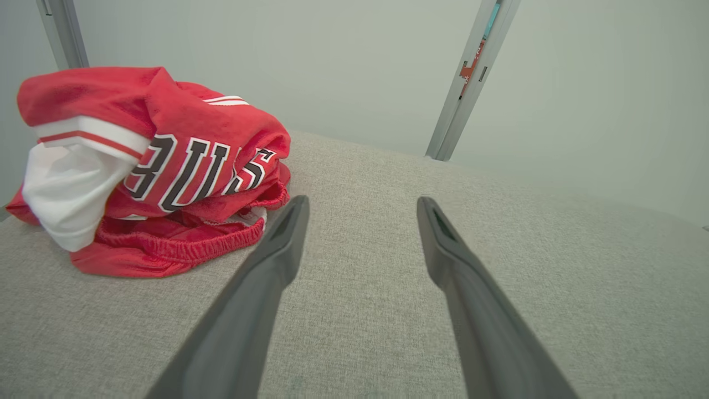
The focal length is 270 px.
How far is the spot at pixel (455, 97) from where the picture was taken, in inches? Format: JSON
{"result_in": 26.9}
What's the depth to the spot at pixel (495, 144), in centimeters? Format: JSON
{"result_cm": 74.2}
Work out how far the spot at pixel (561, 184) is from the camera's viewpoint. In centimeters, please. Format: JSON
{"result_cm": 79.0}
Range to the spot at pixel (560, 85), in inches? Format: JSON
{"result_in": 25.4}
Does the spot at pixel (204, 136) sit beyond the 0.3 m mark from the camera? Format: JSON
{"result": false}
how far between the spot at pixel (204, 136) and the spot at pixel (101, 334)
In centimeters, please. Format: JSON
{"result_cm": 14.2}
